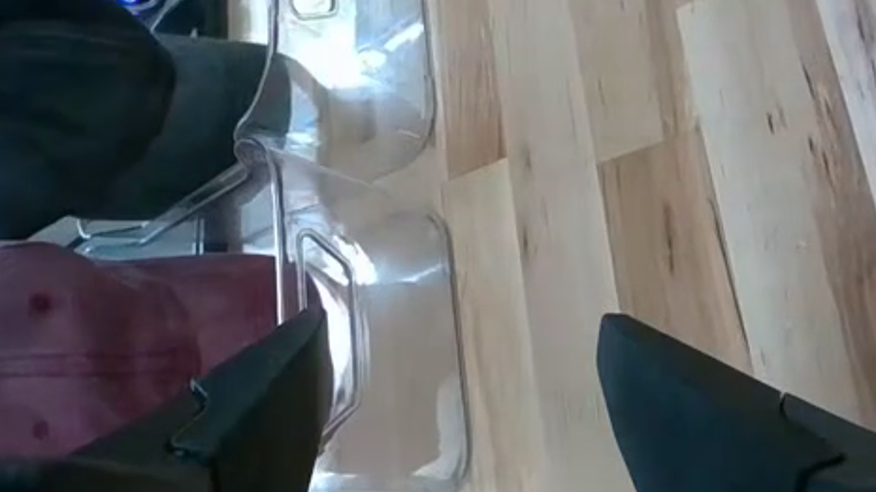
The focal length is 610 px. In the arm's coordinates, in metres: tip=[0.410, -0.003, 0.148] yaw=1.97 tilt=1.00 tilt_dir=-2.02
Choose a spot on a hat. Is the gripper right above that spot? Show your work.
Hat: pixel (48, 340)
Spot straight below the gripper: (757, 389)
Offset right in the picture ≈ -0.268 m
Offset up in the picture ≈ 0.034 m
Picture right, in the arm's axes = (cos(yaw), sin(yaw)) = (cos(1.97), sin(1.97)) = (-0.389, 0.921)
Picture up, in the arm's axes = (-sin(yaw), cos(yaw)) = (-0.921, -0.389)
Move = offset right * picture right + offset up * picture up = -0.268 * (-0.389, 0.921) + 0.034 * (-0.921, -0.389) = (0.073, -0.260) m
Target = tip + move = (0.410, -0.003) + (0.073, -0.260) = (0.483, -0.263) m
Distance to move = sqrt(0.073^2 + (-0.260)^2) = 0.270 m
Lined up (within 0.02 m)? 0.270 >= 0.02, so no
